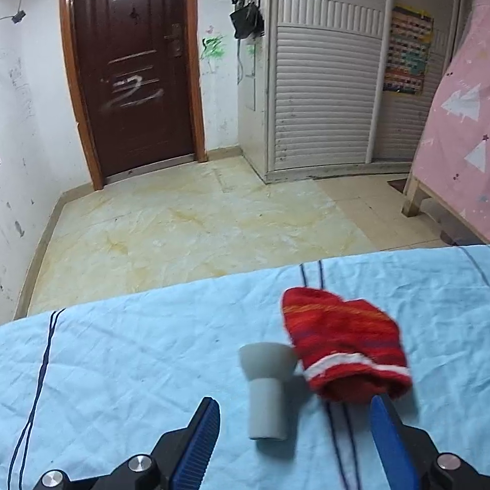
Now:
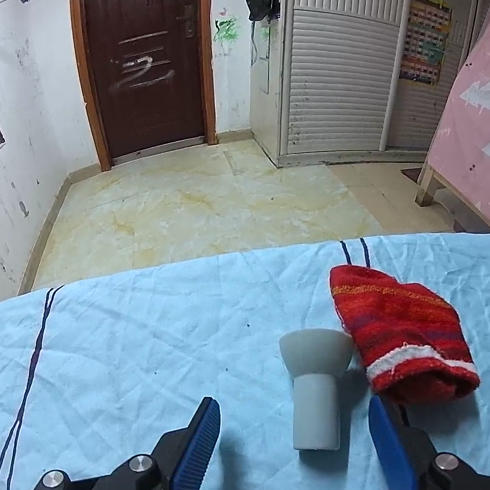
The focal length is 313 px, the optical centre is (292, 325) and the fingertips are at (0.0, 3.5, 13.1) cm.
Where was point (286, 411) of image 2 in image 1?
[245, 409]
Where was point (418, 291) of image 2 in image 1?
[360, 306]
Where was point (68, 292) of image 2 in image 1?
[69, 314]
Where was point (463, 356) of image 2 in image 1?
[397, 361]
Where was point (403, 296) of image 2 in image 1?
[345, 311]
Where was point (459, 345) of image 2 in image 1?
[394, 352]
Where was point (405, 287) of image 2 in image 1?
[349, 304]
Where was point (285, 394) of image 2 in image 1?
[245, 396]
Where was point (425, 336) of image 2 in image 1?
[360, 345]
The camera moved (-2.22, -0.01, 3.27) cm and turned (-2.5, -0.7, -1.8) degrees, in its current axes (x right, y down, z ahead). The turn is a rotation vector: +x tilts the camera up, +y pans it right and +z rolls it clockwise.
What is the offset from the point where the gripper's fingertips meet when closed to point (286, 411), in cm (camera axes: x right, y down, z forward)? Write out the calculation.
Match in image 1: (245, 409)
Lens distortion: small
Corrected for the turn = (245, 409) rotated by (2.5, 0.7, 1.8) degrees = (247, 393)
Parallax in x = 247 - 286 = -39 px
Pixels from centre = 247 - 292 = -45 px
Depth = (focal length * move right - pixels from centre * move ahead) / parallax = (313 * (-2.22) - (-45) * 3.27) / (-39) = (-694.86 - (-147.15)) / (-39) = -547.71 / (-39) = 14.0 cm
Right of the camera = (x - centre x) * depth / focal length = (286 - 292) * 14.0 / 313 = -0.3 cm
Down from the camera = (y - centre y) * depth / focal length = (411 - 325) * 14.0 / 313 = 3.8 cm
Offset = (right, down, depth) - fingertips = (-0.3, 3.8, 14.0) - (0.0, 3.5, 13.1) = (-0.3, 0.3, 0.9) cm
Is that point where the fingertips would close? maybe
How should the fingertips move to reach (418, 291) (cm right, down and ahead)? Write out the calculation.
Match in image 1: (360, 306)
Lens distortion: too large to triangulate
Depth by eye: about 15.9 cm
Right of the camera: about 6.8 cm
Down from the camera: about -1.9 cm
Offset = (right, down, depth) - fingertips = (6.8, -1.9, 15.9) - (0.0, 3.5, 13.1) = (6.8, -5.4, 2.8) cm
Is that point where the fingertips would close? no
